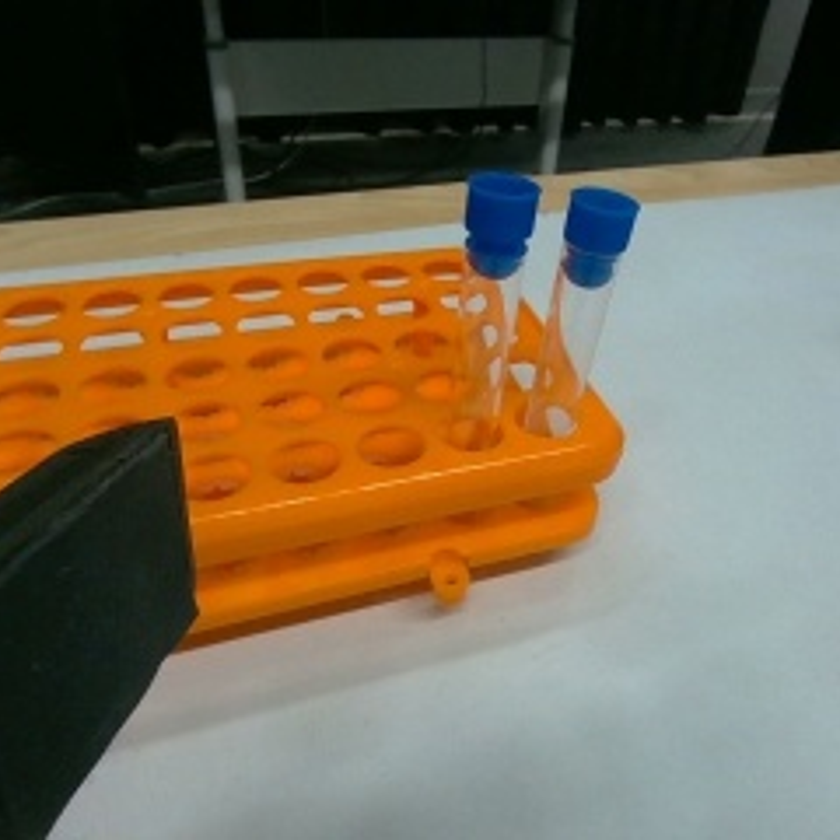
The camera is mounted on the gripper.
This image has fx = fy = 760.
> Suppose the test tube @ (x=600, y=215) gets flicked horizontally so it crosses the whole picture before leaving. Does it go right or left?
Left.
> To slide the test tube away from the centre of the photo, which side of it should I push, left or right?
Left.
